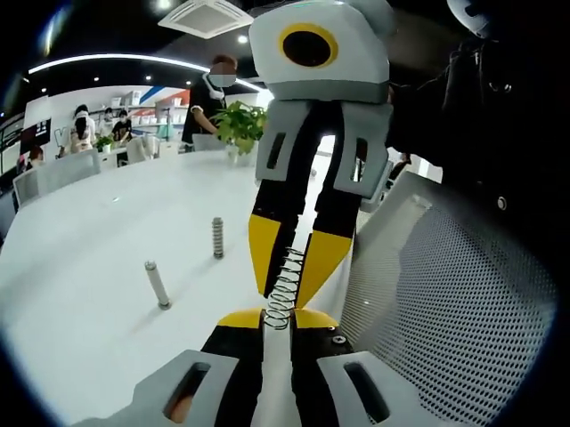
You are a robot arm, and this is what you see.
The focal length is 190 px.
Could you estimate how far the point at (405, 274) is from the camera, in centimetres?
About 18 cm from the camera.

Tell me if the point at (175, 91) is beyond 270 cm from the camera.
Yep.

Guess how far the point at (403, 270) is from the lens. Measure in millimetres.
Its depth is about 185 mm.

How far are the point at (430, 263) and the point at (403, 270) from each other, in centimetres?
Approximately 4 cm.

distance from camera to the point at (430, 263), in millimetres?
Around 147 mm.

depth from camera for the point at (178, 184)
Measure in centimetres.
I'd say 54 cm.

